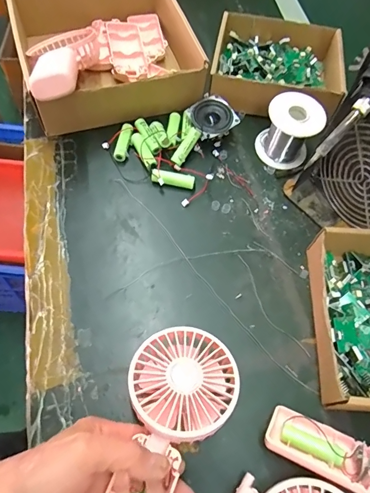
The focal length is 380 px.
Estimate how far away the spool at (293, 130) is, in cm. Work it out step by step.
Endpoints: (309, 95), (266, 165)
Actual size: about 9.9 cm
Apparent size = sqrt((309 - 266)^2 + (165 - 95)^2) = 82 px
Distance = focal length * actual size / apparent size = 380 * 9.9 / 82 = 45.9 cm
